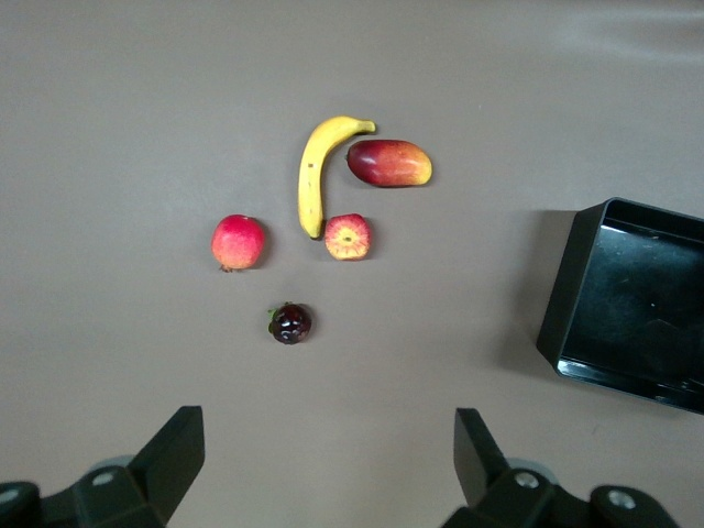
Distance of the spot at x=349, y=56 from the lens? Give it in centimeters.
63.4 centimetres

From where this photo was taken, how far away is the spot at x=631, y=300? Give it in centimeters.
64.0 centimetres

Depth reading at the spot at x=471, y=285? Give it in centimeters.
65.4 centimetres

Determine whether the spot at x=171, y=208 is positioned at a distance of less than 120 centimetres from the camera.
Yes

What's the distance to the spot at x=109, y=72 from the camera position? Give it in centimeters.
65.5 centimetres

